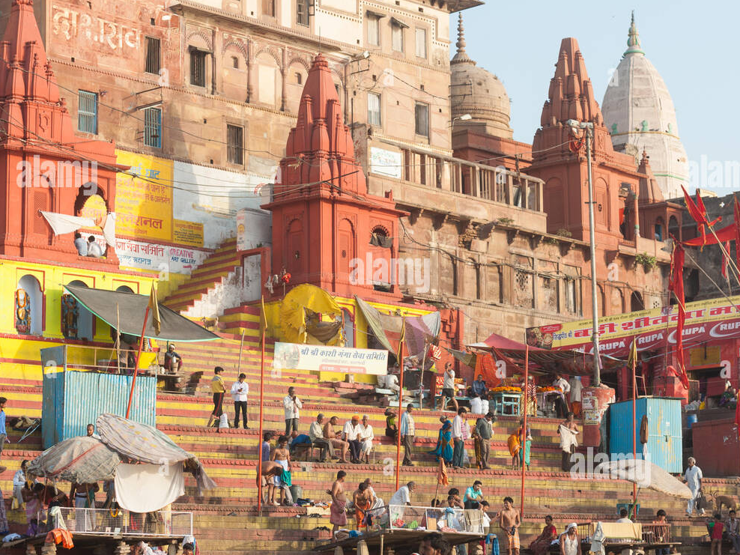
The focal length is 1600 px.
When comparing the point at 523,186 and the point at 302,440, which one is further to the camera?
the point at 523,186

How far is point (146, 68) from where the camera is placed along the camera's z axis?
4470 cm

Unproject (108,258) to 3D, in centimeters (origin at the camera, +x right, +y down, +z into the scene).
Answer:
(-619, -46, 3791)

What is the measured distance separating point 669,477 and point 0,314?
1496 cm

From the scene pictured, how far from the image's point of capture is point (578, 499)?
95.1 ft

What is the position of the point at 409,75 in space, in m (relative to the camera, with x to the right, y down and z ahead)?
(1.26, -6.49, 51.47)

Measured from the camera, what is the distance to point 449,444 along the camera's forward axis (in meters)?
29.2

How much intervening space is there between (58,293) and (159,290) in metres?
5.37

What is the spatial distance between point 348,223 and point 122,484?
21.0 meters

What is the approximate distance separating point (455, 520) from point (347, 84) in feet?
96.0

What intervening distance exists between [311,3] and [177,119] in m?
7.12

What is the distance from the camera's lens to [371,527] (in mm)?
22189

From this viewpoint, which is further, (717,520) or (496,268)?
(496,268)

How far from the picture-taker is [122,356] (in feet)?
109

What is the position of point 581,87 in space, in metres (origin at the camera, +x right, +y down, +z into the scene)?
(7.04, -6.33, 53.27)

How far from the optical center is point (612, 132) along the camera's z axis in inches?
2815

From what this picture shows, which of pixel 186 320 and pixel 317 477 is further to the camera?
pixel 186 320

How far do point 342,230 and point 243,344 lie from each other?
19.0ft

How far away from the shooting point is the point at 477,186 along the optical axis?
47.7 meters

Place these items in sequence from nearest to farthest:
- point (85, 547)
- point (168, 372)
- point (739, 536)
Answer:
point (85, 547), point (739, 536), point (168, 372)

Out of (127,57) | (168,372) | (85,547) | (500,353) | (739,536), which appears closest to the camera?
(85,547)

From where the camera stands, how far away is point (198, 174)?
44.4m

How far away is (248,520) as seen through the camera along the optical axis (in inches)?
922
